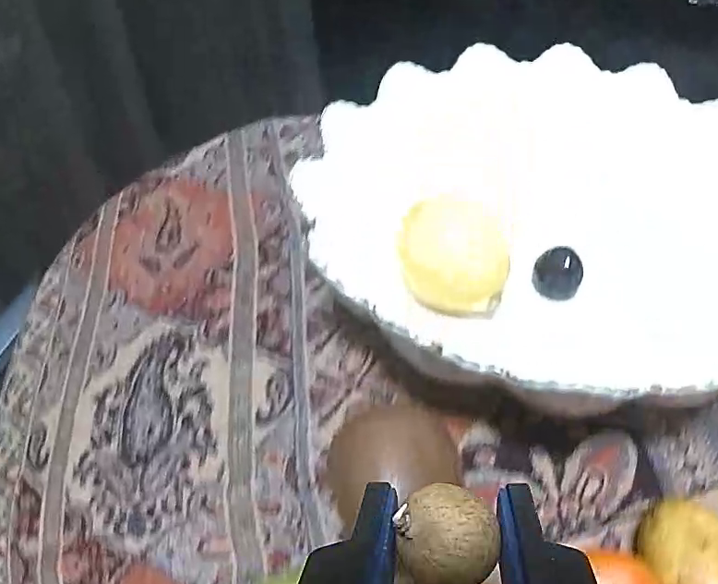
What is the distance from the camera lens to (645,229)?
1.041 feet

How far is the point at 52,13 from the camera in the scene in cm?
37.4

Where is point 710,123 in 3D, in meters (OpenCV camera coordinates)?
(0.224, -0.118, 0.310)

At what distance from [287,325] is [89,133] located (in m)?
0.30

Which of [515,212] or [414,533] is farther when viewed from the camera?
[515,212]

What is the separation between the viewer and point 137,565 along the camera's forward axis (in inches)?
8.69

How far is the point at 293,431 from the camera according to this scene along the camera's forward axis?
26.2cm

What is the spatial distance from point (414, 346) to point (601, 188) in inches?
8.18

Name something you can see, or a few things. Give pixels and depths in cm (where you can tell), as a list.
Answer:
- white scalloped bowl (685, 367)
- small dark berry (557, 274): 27.8 cm
- small round tan fruit (451, 538): 10.0 cm
- yellow fruit (454, 256): 26.3 cm

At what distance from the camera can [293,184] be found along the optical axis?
28.2cm

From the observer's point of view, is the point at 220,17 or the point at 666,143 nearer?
the point at 666,143

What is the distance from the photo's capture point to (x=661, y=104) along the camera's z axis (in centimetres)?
33.4

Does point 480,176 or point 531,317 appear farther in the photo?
point 480,176

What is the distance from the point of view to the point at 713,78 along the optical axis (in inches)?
16.68

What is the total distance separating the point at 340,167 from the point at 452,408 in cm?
14.8

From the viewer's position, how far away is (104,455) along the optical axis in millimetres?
263

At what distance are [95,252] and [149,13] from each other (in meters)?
0.25

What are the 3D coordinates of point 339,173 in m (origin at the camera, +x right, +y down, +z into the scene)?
(-0.012, -0.066, 0.313)
